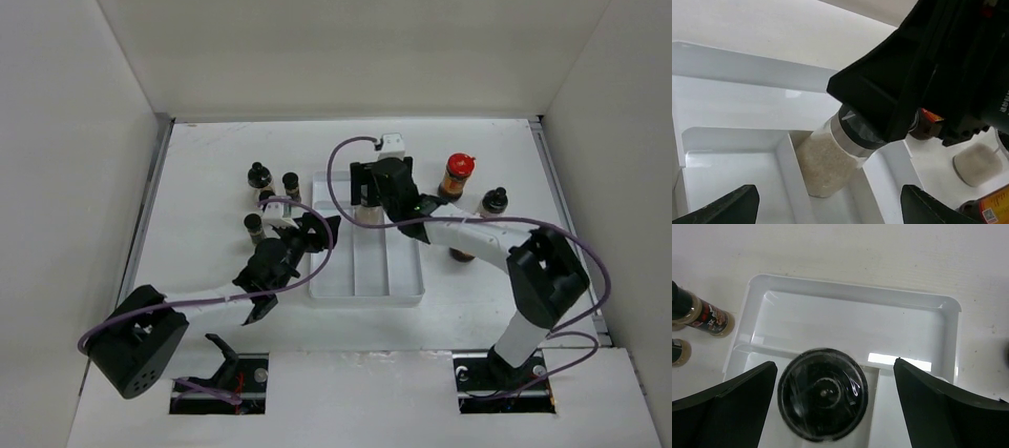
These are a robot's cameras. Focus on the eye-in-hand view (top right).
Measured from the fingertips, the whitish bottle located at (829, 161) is 141mm away.
